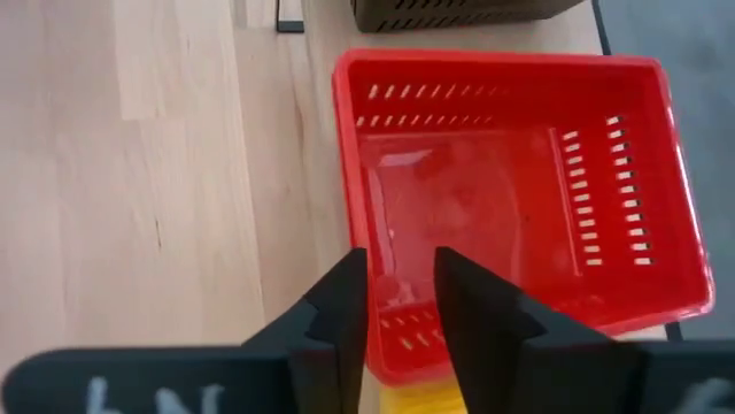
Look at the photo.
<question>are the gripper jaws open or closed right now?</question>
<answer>The gripper is open.</answer>
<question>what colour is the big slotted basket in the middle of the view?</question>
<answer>red</answer>
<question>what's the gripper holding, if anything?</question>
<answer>nothing</answer>
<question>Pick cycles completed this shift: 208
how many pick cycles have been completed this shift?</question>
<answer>208 pick cycles</answer>
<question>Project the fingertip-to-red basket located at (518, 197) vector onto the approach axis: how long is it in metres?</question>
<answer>0.148 m</answer>
